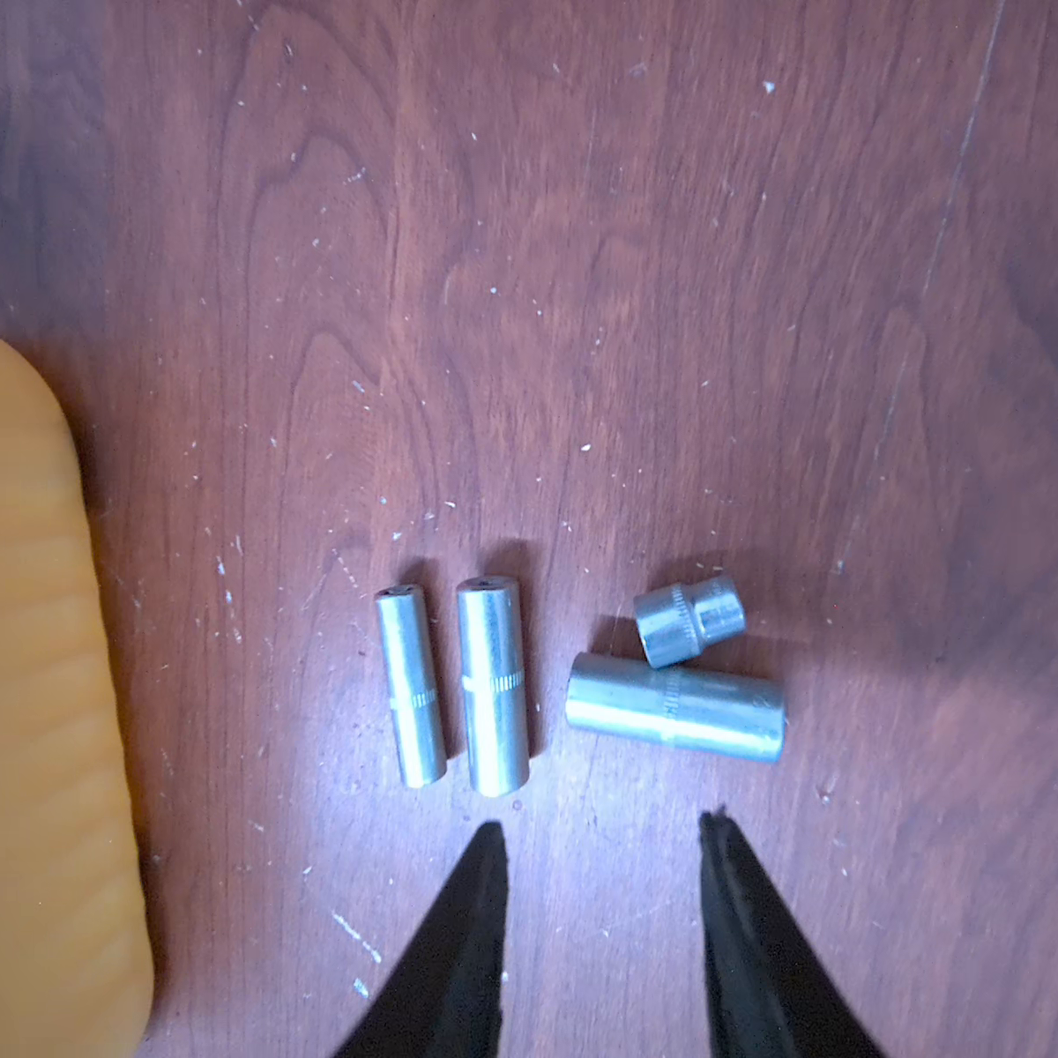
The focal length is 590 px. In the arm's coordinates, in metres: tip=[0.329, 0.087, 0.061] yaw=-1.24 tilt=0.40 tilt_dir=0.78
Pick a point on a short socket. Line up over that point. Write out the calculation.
Short socket: at (683, 614)
Going straight down, the gripper lands at: (650, 752)
Gap right in the image ≈ 0.007 m
Gap up in the image ≈ 0.028 m
Image right, in the arm's axes = (cos(yaw), sin(yaw)) = (cos(-1.24), sin(-1.24)) = (0.325, -0.946)
Image up, in the arm's axes = (-sin(yaw), cos(yaw)) = (0.946, 0.325)
Move = gap right × image right + gap up × image up = 0.007 × (0.325, -0.946) + 0.028 × (0.946, 0.325) = (0.029, 0.002) m
Goal = tip + move = (0.329, 0.087) + (0.029, 0.002) = (0.358, 0.089) m
Distance to move = √(0.029² + 0.002²) = 0.029 m
Lined up before the move (within 0.02 m)? 0.029 ≥ 0.02, so no
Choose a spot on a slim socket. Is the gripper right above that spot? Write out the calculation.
Slim socket: at (413, 696)
Going straight down, the gripper lands at: (650, 752)
Gap right in the image ≈ -0.060 m
Gap up in the image ≈ 0.005 m
Image right, in the arm's axes = (cos(yaw), sin(yaw)) = (cos(-1.24), sin(-1.24)) = (0.325, -0.946)
Image up, in the arm's axes = (-sin(yaw), cos(yaw)) = (0.946, 0.325)
Move = gap right × image right + gap up × image up = -0.060 × (0.325, -0.946) + 0.005 × (0.946, 0.325) = (-0.015, 0.058) m
Goal = tip + move = (0.329, 0.087) + (-0.015, 0.058) = (0.314, 0.145) m
Distance to move = √((-0.015)² + 0.058²) = 0.060 m
Lined up (within 0.02 m)? 0.060 ≥ 0.02, so no
